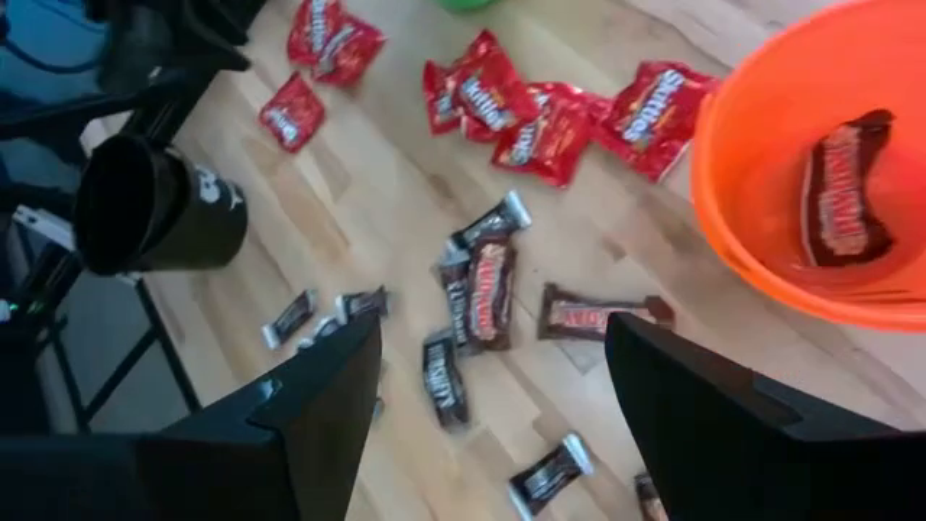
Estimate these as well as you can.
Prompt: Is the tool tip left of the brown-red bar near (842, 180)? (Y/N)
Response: Y.

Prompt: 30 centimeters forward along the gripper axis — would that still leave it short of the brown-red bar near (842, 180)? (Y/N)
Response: N.

